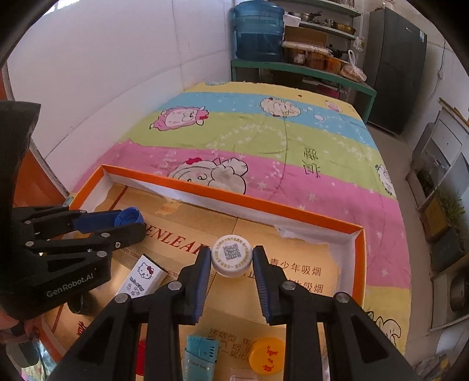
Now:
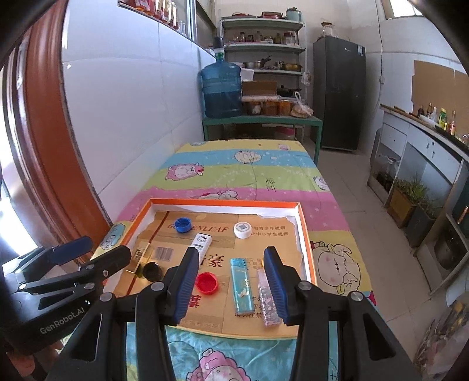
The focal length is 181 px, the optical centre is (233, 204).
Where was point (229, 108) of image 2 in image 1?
[266, 51]
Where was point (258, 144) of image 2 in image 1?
[297, 95]
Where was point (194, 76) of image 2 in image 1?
[225, 11]
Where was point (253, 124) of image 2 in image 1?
[293, 76]
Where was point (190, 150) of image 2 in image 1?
[201, 90]
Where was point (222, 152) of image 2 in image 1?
[243, 96]
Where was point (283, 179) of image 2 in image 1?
[331, 156]
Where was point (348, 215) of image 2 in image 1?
hidden
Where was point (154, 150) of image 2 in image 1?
[147, 88]
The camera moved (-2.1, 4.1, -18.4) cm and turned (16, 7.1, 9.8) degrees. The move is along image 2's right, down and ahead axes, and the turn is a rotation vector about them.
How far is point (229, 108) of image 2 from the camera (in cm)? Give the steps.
Same point in image 1: (266, 51)
Lens distortion: too large to triangulate
Depth ≈ 108.4 cm
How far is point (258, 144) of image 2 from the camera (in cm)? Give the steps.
Same point in image 1: (297, 95)
Lens distortion: too large to triangulate
Depth ≈ 66.1 cm
